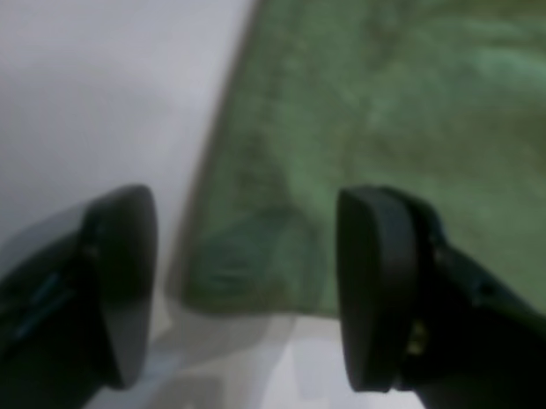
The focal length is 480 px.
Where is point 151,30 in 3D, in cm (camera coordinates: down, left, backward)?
(-4.6, 3.2, -12.9)

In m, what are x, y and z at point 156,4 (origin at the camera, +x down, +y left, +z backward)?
(-0.052, 0.031, -0.129)

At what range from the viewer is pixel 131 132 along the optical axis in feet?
0.41

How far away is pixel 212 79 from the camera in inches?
5.24

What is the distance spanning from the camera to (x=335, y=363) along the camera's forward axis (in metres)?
0.13

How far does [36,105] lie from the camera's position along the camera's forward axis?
0.389 ft

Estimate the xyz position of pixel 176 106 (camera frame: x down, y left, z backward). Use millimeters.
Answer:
(-26, 26, -130)

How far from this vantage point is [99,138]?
0.12 m

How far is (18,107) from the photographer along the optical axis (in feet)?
0.38

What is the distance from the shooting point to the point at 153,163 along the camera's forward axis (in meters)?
0.13

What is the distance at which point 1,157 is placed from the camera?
0.12 m

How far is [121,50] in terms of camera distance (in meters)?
0.13
